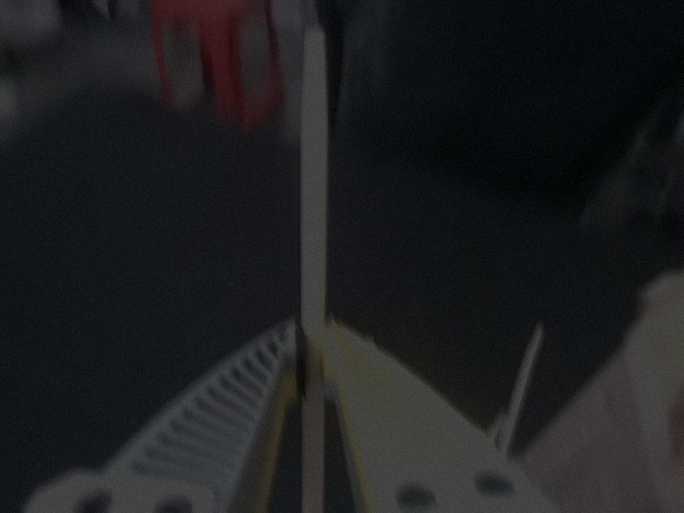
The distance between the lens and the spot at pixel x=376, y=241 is 38.5 cm.
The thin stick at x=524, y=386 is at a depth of 31.7 cm.
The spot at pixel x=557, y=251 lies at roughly 38.4 cm from the camera.
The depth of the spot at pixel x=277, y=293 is 35.2 cm.
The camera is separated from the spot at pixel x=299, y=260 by 37.1 cm.
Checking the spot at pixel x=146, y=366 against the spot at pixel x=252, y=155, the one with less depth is the spot at pixel x=146, y=366.
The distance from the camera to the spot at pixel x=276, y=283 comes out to 35.7 cm.
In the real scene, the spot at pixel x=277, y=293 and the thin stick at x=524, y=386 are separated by 17.8 cm, point to point.
